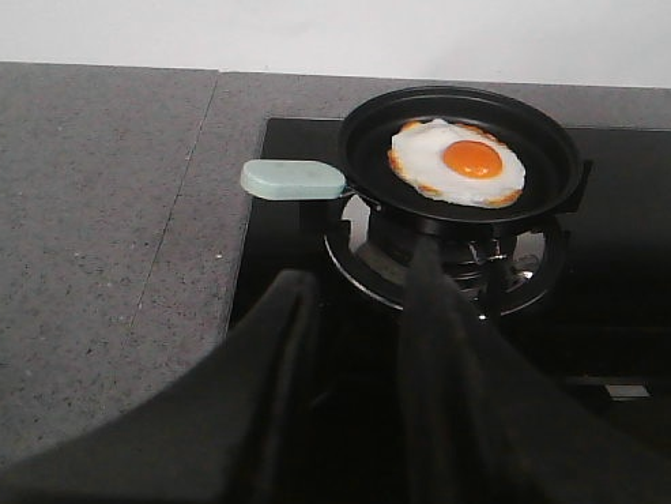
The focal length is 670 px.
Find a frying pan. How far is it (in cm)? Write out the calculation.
Location: (373, 155)
Endpoints: (339, 156), (581, 170)
Apparent size = √((581 − 339)² + (170 − 156)²) = 242 px
Actual size ≈ 15.5 cm
Distance from the camera = focal length × actual size / apparent size = 670 × 15.5 / 242 = 42.9 cm
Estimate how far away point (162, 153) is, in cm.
58.0
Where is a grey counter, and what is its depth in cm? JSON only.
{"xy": [72, 211], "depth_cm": 50.8}
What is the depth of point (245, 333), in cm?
9.7
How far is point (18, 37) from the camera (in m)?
0.683
